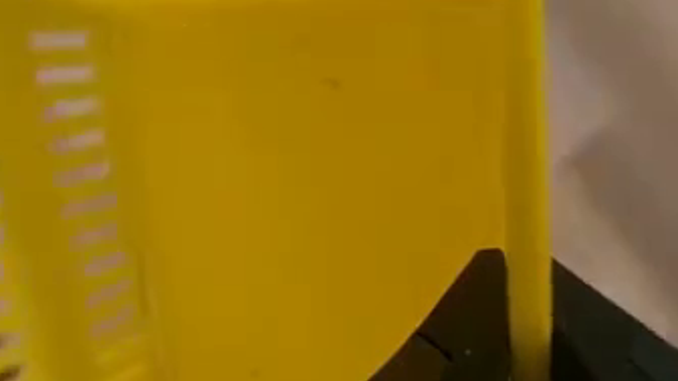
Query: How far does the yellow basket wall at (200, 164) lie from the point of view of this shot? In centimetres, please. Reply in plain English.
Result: The depth is 19.0 centimetres.
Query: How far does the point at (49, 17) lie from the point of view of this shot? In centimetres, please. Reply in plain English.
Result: The depth is 17.4 centimetres.
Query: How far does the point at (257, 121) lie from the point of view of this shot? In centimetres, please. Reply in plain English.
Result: The depth is 18.3 centimetres.
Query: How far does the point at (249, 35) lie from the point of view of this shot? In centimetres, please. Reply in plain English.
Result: The depth is 17.9 centimetres.
